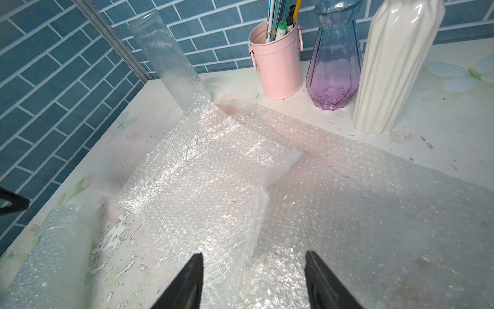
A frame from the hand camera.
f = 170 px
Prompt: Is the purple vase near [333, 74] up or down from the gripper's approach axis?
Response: Up.

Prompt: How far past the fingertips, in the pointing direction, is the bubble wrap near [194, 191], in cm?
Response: 21.0cm.

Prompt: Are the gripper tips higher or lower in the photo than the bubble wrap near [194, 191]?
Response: Lower.

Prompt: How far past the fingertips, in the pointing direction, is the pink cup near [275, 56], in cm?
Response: 30.4cm.

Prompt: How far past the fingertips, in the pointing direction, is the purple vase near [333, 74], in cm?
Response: 24.7cm.

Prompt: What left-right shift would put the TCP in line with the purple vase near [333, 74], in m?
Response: 0.134m to the right.

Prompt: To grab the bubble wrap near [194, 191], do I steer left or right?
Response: Left.

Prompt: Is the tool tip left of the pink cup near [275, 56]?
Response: Yes.

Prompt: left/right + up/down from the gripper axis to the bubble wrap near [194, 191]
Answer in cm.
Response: 10.7cm to the left, 11.2cm down.

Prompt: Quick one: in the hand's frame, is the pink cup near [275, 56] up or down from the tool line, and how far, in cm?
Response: 10.4cm up.

